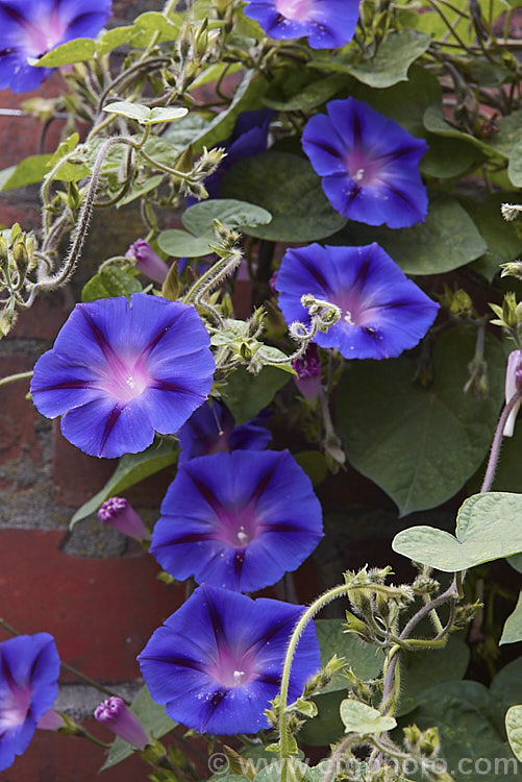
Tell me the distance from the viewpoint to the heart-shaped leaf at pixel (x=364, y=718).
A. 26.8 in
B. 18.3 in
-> B
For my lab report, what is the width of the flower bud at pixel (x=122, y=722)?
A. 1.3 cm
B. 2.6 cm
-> A
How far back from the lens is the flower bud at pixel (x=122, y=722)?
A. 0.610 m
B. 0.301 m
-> A
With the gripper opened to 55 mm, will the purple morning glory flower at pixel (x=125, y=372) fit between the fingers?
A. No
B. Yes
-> A
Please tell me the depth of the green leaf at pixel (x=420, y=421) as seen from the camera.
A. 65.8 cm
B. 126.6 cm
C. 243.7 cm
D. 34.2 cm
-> A
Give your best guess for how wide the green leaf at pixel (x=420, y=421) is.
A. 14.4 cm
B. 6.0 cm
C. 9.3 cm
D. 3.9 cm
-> C
